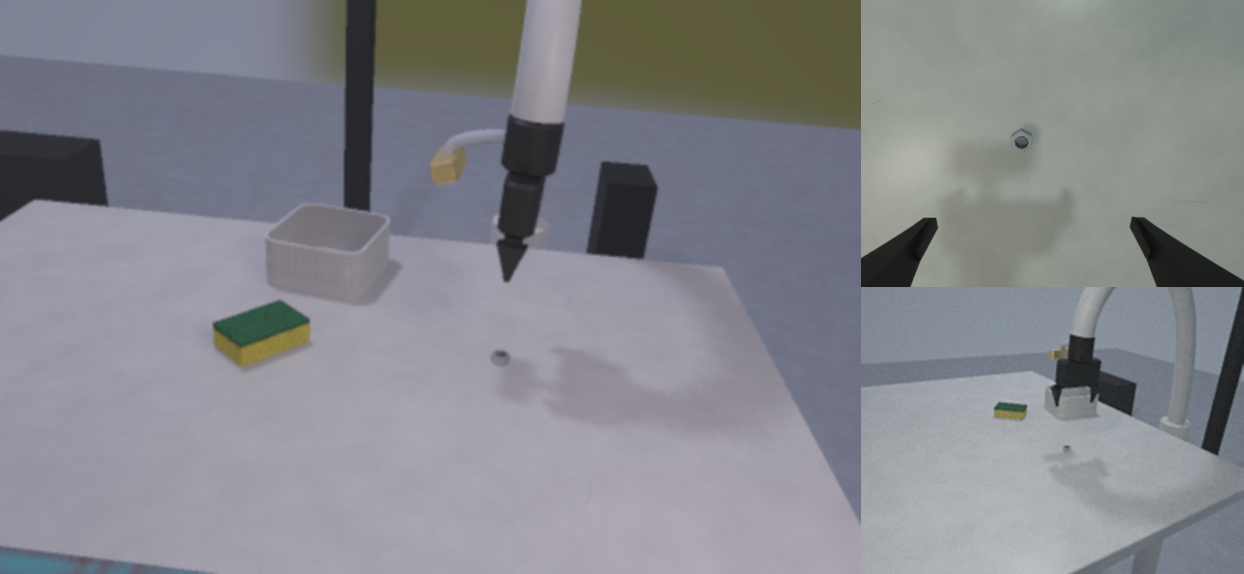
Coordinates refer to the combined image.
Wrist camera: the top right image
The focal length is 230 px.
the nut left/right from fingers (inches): left: 0.5
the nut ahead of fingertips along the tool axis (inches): 4.5
